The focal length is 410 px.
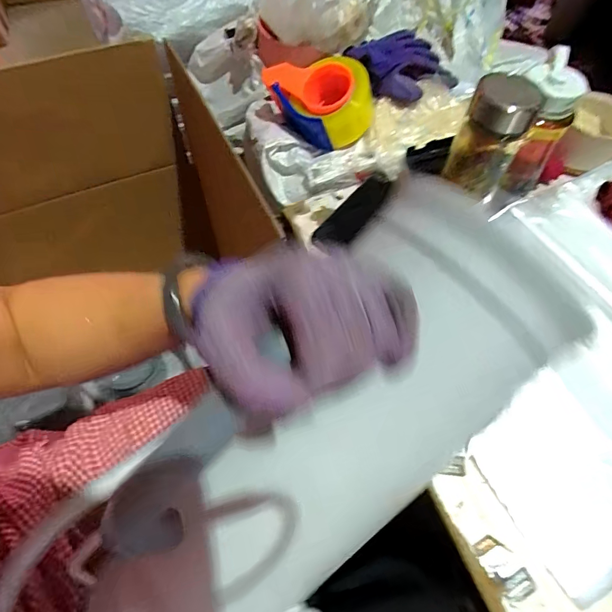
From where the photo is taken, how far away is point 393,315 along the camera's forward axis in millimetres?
222

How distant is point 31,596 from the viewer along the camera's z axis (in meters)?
0.344

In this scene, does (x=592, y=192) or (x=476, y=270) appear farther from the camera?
(x=592, y=192)

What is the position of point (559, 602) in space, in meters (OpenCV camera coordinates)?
(0.226, 0.264, 0.367)

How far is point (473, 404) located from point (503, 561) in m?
0.233

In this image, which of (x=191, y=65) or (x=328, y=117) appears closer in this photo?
(x=328, y=117)

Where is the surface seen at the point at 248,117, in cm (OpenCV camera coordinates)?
(-10.0, -32.7, 71.3)

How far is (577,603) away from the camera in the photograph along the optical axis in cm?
36.6

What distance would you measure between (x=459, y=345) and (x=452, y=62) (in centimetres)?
70.6

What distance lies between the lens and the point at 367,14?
0.657m

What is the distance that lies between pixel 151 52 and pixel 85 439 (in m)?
0.609

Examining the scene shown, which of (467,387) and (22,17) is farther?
(22,17)

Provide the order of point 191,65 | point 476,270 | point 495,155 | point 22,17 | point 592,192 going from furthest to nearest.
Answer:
point 22,17
point 191,65
point 592,192
point 495,155
point 476,270

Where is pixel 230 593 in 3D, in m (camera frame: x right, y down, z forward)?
(-0.048, 0.181, 0.259)

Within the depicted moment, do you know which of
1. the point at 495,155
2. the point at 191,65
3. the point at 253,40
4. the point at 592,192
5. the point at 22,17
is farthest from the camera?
the point at 22,17

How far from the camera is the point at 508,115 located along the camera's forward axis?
0.443 m

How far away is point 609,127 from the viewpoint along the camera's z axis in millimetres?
633

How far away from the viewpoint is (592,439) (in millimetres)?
422

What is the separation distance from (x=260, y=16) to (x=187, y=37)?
0.290 meters

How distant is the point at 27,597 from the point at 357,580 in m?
0.306

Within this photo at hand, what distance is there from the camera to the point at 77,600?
14.07 inches

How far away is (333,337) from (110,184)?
90.1cm

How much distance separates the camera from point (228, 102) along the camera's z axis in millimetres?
842
